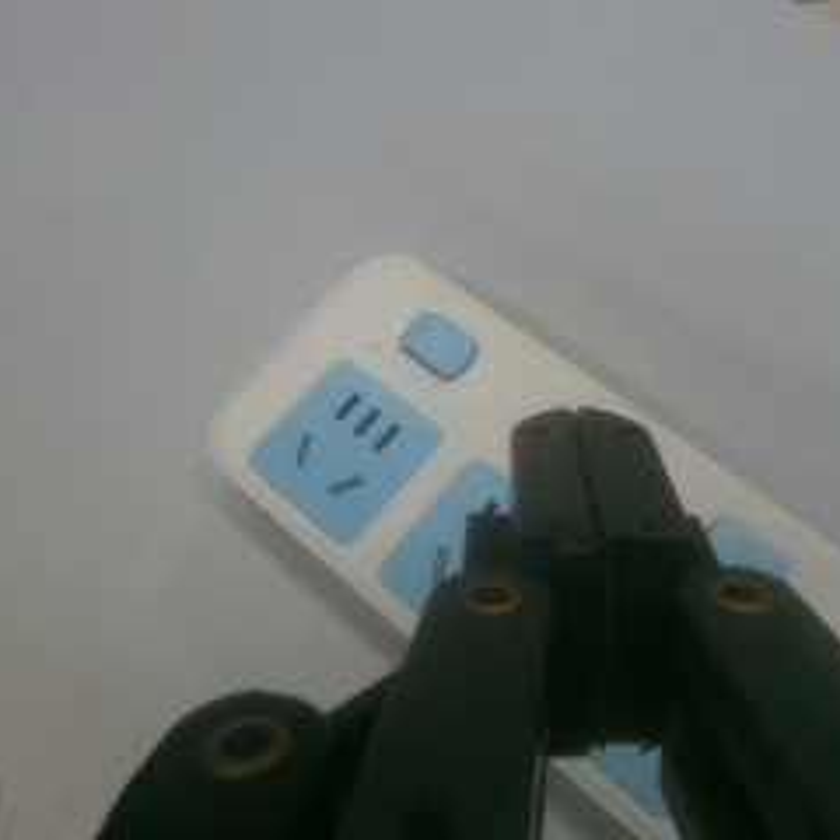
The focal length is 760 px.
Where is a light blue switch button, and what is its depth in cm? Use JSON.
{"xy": [439, 341], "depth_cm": 18.2}
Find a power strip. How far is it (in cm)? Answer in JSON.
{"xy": [365, 425], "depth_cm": 17.7}
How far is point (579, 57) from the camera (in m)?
0.270
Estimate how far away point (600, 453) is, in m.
0.104
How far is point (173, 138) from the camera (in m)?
0.259
